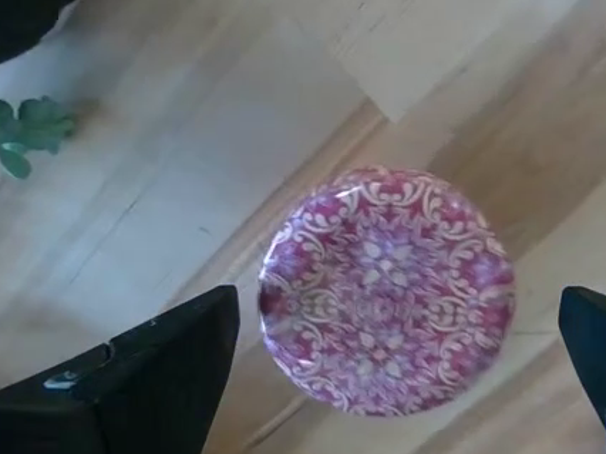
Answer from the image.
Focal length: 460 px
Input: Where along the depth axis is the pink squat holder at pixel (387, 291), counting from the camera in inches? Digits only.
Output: 4
